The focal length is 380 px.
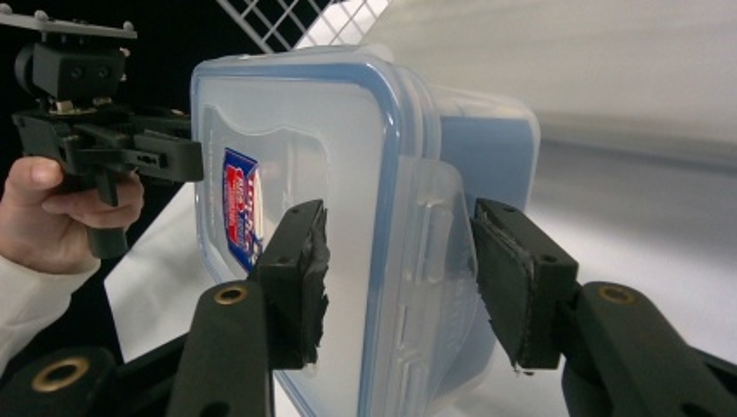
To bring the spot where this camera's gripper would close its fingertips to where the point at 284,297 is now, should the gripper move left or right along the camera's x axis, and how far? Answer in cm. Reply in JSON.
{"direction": "left", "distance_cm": 2.4}

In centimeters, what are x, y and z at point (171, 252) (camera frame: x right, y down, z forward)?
(-21.1, 4.8, 40.3)

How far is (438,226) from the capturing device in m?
0.085

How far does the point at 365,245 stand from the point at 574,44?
8.54 inches

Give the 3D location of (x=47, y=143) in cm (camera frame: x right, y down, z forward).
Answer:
(-18.2, -3.7, 21.4)

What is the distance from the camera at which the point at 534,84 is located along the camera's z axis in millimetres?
231

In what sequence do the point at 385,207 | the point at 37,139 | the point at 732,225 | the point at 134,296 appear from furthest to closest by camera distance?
the point at 134,296
the point at 37,139
the point at 732,225
the point at 385,207

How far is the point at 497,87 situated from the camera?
0.816 ft

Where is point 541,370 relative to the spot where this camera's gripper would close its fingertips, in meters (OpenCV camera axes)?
(0.063, 0.061, 0.042)

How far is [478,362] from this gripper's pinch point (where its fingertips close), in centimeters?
5.1

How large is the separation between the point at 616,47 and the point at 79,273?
0.404m

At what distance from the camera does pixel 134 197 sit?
269 mm

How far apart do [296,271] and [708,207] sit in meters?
0.173

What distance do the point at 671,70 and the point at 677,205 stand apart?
0.072 metres

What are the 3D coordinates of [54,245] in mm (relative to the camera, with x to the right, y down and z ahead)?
(-228, 28, 273)

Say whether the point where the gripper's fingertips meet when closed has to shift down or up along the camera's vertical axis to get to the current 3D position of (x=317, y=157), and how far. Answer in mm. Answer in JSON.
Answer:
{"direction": "up", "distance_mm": 21}

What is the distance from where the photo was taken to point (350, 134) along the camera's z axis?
0.092 m

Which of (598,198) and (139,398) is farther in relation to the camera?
(598,198)

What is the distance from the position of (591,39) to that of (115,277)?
526 mm

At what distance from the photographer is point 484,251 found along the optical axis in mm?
87

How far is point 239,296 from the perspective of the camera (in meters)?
0.062

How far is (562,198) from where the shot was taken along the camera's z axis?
0.618 ft

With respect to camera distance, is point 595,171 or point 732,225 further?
point 595,171

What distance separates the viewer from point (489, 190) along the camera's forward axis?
0.097m

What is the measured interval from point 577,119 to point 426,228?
6.28 inches

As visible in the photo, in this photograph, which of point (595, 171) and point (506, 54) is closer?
point (595, 171)

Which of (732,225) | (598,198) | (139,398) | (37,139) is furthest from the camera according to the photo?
(37,139)
